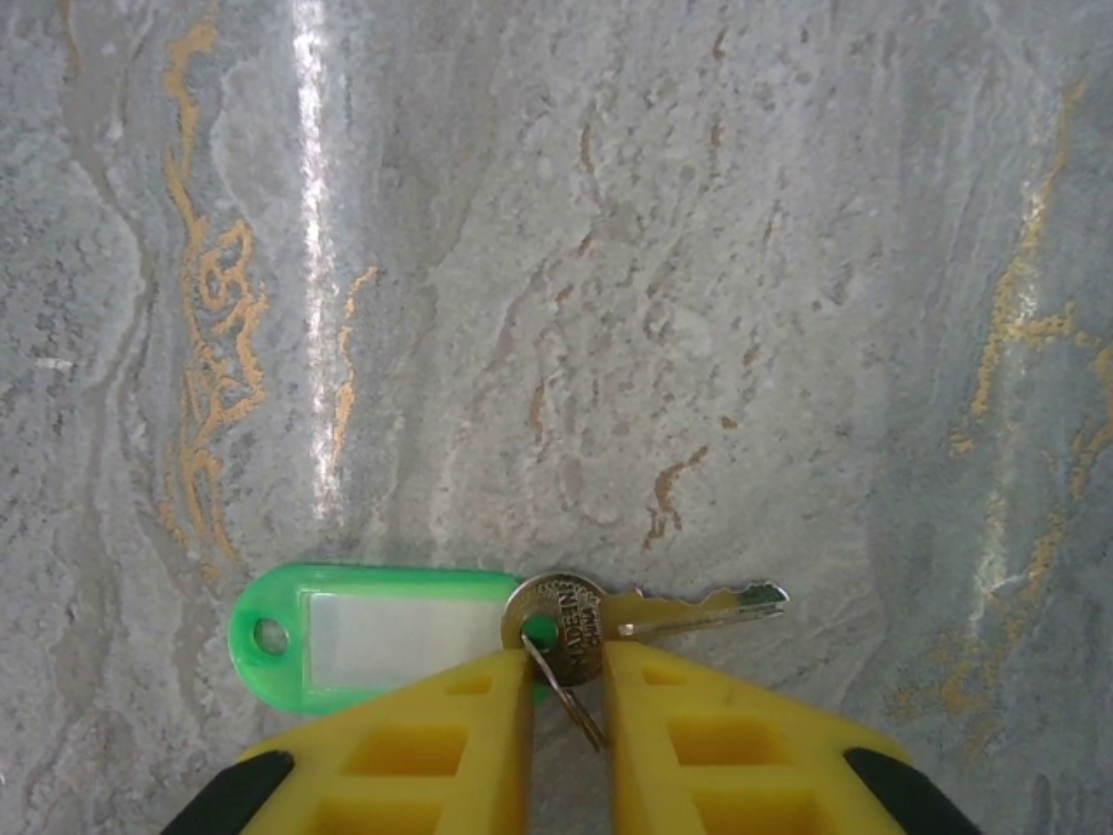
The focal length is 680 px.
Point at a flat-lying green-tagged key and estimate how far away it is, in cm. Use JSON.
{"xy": [322, 635], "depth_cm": 9.9}
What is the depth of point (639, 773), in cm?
6.0
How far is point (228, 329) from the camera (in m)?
0.095
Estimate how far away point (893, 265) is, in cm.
8.8
